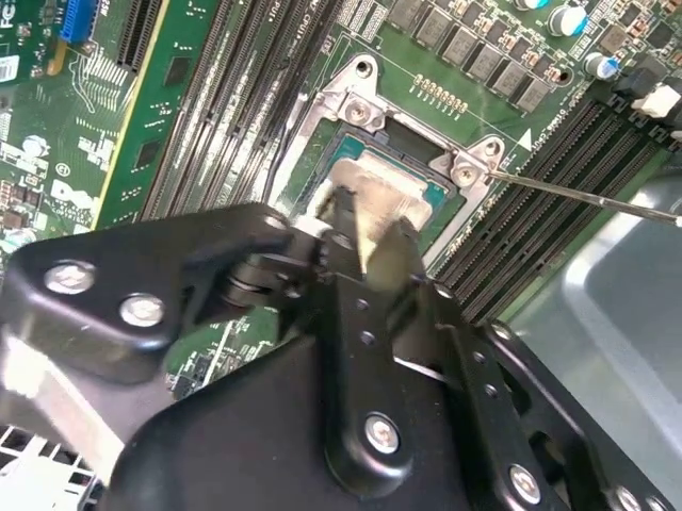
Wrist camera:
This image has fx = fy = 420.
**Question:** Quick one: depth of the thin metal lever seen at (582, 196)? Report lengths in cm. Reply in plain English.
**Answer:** It's roughly 11.8cm from the lens.

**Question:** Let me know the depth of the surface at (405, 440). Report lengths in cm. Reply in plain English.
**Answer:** 6.3cm.

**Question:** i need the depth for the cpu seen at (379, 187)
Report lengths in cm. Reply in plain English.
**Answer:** Approximately 15.7cm.

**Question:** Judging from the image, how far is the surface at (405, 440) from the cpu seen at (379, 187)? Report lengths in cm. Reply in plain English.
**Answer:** 10.7cm

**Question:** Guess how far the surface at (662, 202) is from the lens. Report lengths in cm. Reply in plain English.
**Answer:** It's about 16.1cm away.

